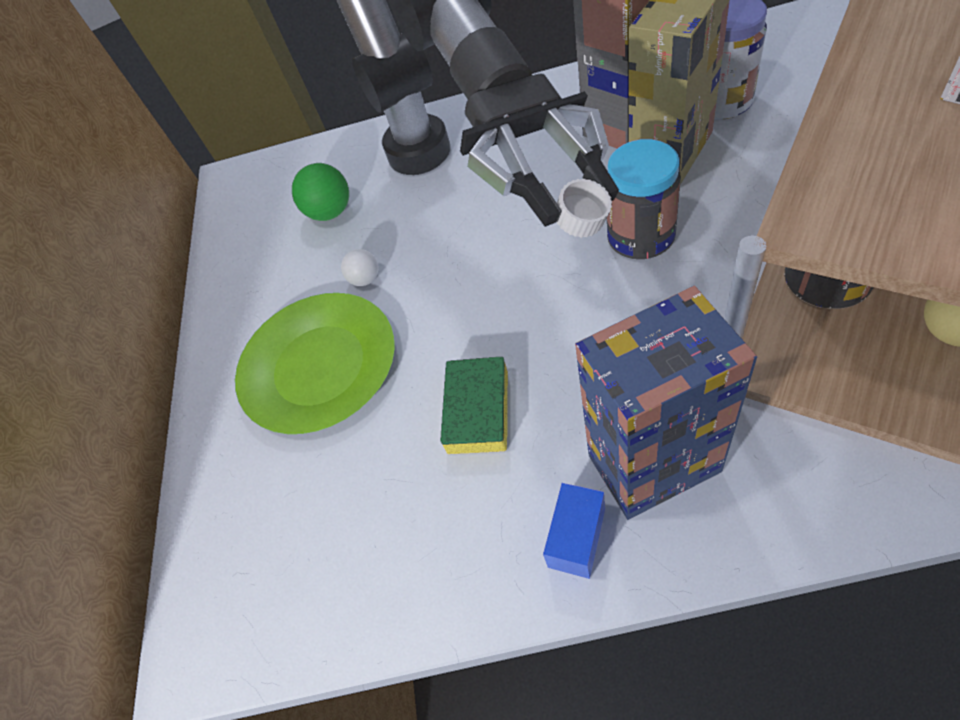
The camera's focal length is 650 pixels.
range to the cap at pixel 583,207: 19.1in
the sponge at pixel 475,406 depth: 22.6in
the jar at pixel 644,199 distance from the cap at pixel 583,207: 5.2in
farther object (the jar at pixel 644,199 | pixel 298,712): pixel 298,712
more remote of pixel 627,442 and the box at pixel 676,73: the box at pixel 676,73
lens-to-pixel 443,468 distance: 22.7in
direct distance the sponge at pixel 475,406–the box at pixel 676,73: 14.1in
pixel 924,173 range from camera: 16.5in
